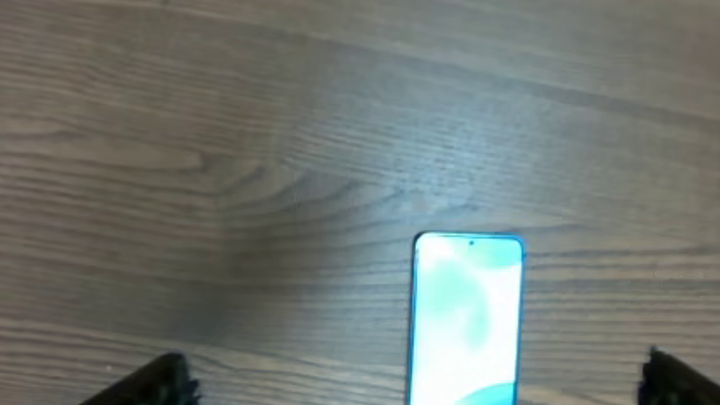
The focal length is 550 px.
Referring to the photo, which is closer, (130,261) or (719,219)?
(130,261)

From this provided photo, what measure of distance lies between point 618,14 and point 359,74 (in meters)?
0.19

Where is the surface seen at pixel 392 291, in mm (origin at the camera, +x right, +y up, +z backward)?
(23, -60, -370)

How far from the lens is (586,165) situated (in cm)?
37.5

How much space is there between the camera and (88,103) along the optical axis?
1.158 ft

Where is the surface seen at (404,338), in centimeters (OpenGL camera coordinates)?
(3.1, -9.2, -37.2)

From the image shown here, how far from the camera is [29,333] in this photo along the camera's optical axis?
35.8 cm

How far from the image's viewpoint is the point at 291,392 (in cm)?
36.9

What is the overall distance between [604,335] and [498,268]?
98 millimetres

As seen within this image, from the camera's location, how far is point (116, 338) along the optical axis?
0.36m

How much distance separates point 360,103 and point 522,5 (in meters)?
0.13

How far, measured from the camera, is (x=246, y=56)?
1.172 feet

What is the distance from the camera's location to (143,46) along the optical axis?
13.91 inches

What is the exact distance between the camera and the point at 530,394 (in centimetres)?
38.0

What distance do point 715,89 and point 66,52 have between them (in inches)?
17.45

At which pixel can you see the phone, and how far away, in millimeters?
(466,335), 366 millimeters
